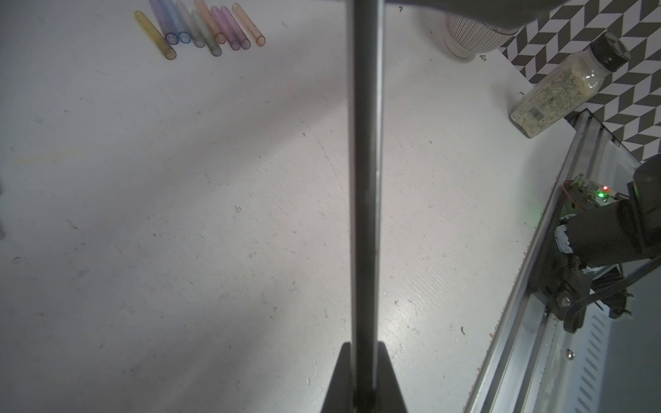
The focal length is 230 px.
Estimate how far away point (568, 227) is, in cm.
28.9
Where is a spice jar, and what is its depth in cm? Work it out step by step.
Pixel: (558, 91)
Edges: (555, 68), (585, 102)
Size in the image = √((585 − 555)² + (102 − 68)²) = 45 px
Physical size ≈ 5.7 cm
Distance = focal length × physical size ÷ size in the image = 230 × 5.7 ÷ 45 = 29.1 cm
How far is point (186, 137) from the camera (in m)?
0.196
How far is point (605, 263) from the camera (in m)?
0.254
